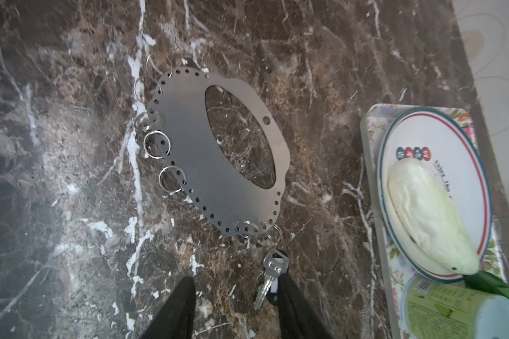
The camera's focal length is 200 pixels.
fingers to the green can forward along the approach axis - 5 cm
jaw tips to the plate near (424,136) forward along the approach axis - 20 cm
in-plane offset from the gripper axis to the plate - 25 cm to the right, then 1 cm up
sideways alignment to the green can - 21 cm to the right
wrist frame vert delta from the gripper's centerline to the green can - 11 cm down
